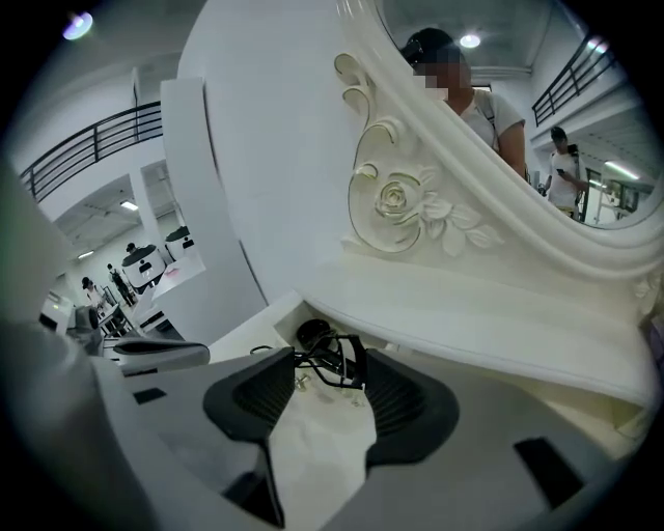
Would the spot at (219, 269) be farther from the viewpoint than the open drawer @ (271, 316)? Format: JSON
Answer:
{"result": true}
Which is farther from the spot the photo was taken from, the spot at (327, 331) or the spot at (314, 399)? Format: JSON
Answer:
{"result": "spot at (327, 331)"}
How far away from the viewer does the spot at (291, 370) sit, in centimeters? Format: JSON
Answer:
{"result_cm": 8.8}
Please estimate how far the open drawer @ (271, 316) lies from the spot at (291, 370). Measure in centimeters. Format: JSON
Answer:
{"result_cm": 12.9}
depth from camera for the spot at (358, 196)
Measure in centimeters. Format: JSON
Answer:
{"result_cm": 22.1}
Estimate how far from the lens the spot at (317, 179) is. Measure in centimeters. Format: JSON
Answer:
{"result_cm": 29.8}
